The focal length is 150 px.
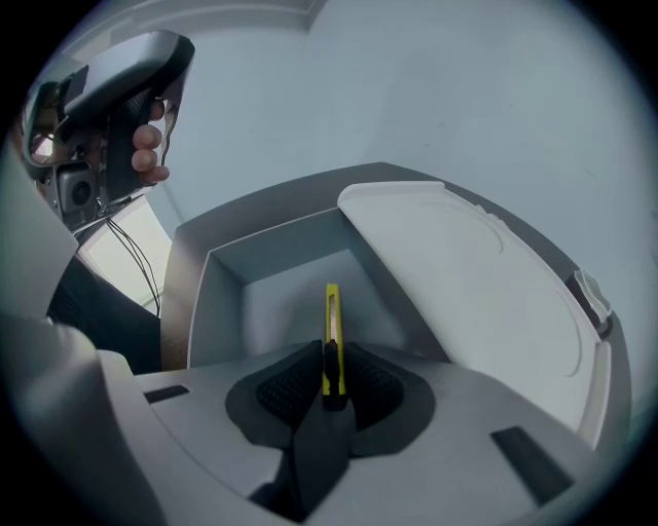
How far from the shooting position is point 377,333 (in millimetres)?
124

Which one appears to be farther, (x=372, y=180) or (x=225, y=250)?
(x=372, y=180)

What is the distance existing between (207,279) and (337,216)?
0.440 feet

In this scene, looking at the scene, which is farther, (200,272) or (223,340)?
(200,272)

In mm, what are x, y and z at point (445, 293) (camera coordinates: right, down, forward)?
(60, 15, 70)

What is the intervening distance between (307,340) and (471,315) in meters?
0.12

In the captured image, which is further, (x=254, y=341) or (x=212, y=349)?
(x=254, y=341)

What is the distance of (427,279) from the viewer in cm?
7.7

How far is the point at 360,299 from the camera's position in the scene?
147 millimetres

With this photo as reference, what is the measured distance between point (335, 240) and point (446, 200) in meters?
0.14

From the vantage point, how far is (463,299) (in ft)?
0.22

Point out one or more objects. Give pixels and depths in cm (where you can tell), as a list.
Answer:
- utility knife (330, 314): 12.4 cm
- box (222, 307): 11.6 cm
- white lid (483, 276)

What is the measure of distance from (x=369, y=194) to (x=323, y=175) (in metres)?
0.43

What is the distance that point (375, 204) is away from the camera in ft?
0.45

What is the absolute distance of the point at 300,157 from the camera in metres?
0.58

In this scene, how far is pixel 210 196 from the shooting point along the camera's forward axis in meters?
0.48

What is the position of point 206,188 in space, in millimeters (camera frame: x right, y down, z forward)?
(-466, -283, 458)

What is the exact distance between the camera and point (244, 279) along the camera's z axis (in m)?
0.16
